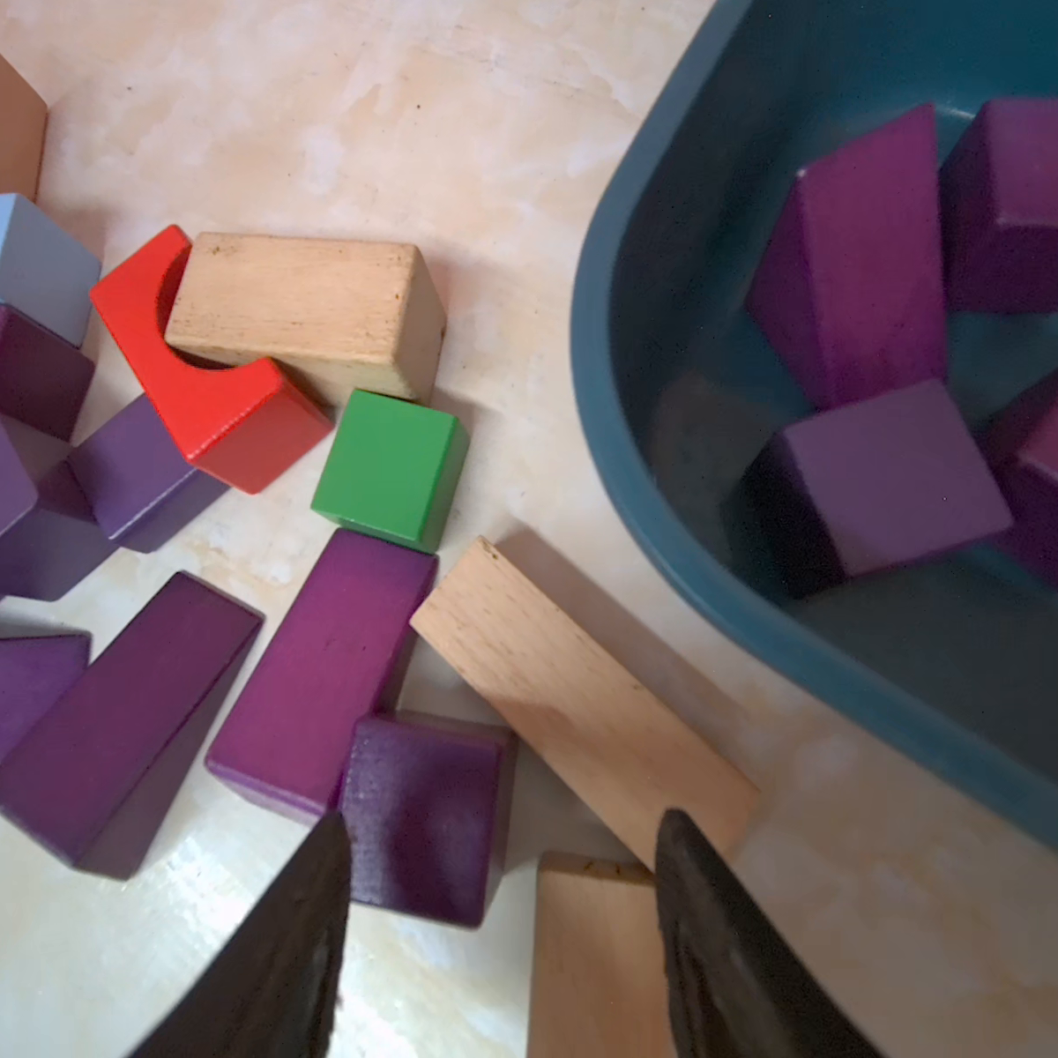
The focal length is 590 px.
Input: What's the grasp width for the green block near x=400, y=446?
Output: 32 millimeters
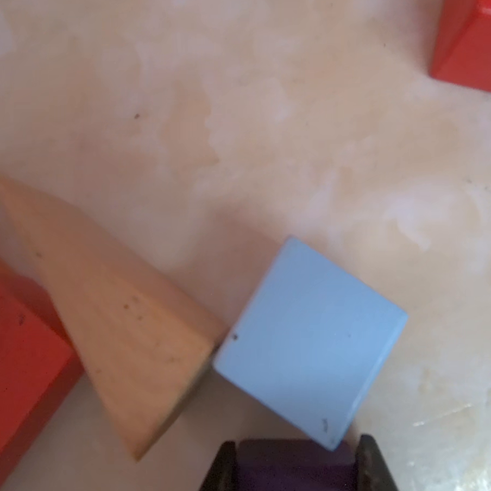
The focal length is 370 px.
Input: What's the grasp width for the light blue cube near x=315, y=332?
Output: 29 millimeters
